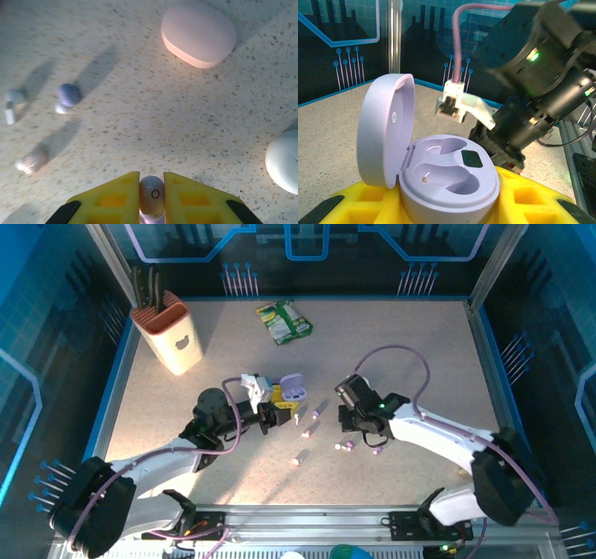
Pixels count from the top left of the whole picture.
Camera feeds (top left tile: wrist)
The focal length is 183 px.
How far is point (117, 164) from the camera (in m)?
0.17
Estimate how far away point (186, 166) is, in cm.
15.8
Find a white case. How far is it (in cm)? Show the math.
Pixel: (284, 161)
Endpoints: (281, 134), (281, 187)
Apparent size = 187 - 134 = 53 px
Real size ≈ 4.1 cm
Distance = focal length · real size / apparent size = 183 · 4.1 / 53 = 14.2 cm
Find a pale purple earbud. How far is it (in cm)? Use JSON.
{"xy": [152, 193], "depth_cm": 8.5}
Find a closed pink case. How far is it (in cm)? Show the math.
Pixel: (199, 33)
Endpoints: (164, 14), (229, 53)
Apparent size = √((229 - 164)² + (53 - 14)²) = 76 px
Real size ≈ 5.8 cm
Distance = focal length · real size / apparent size = 183 · 5.8 / 76 = 14.0 cm
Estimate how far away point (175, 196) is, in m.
0.07
